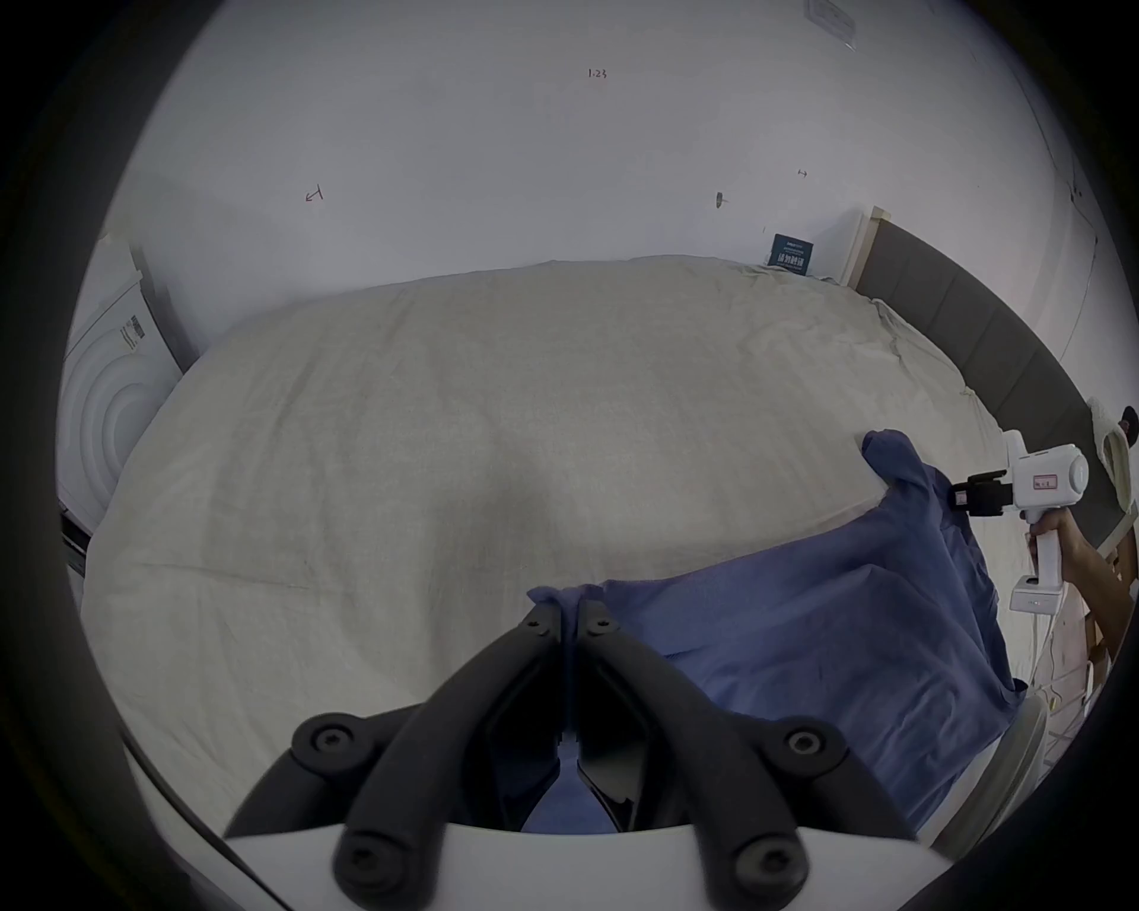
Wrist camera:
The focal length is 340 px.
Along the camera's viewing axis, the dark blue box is 77.7 cm out.
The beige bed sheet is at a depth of 26.9 cm.
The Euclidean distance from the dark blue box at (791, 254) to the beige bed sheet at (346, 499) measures 123.1 cm.
